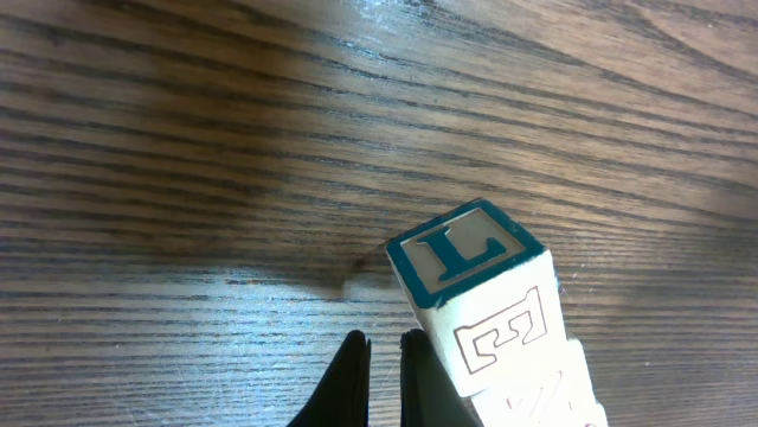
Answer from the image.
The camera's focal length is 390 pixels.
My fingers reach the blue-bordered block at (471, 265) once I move 20 millimetres right, 26 millimetres up and 2 millimetres back.
